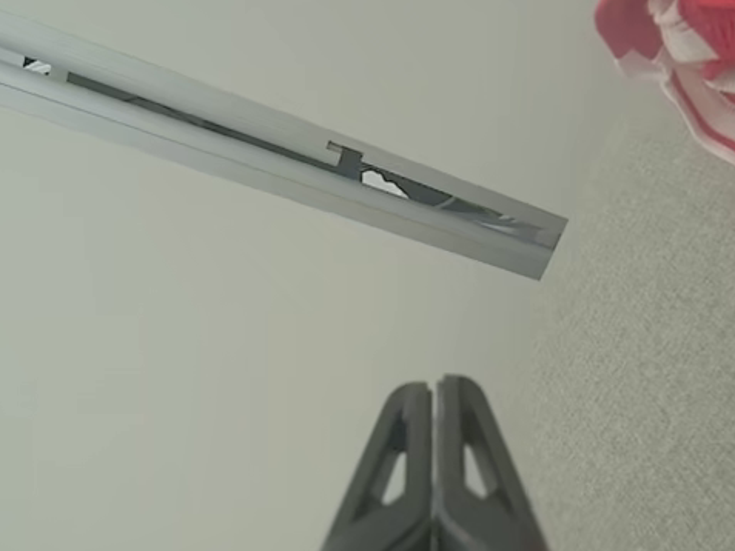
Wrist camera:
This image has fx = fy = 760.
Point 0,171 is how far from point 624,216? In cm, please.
58.0 cm
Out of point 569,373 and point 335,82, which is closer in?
Point 569,373
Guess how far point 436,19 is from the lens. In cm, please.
68.7 cm
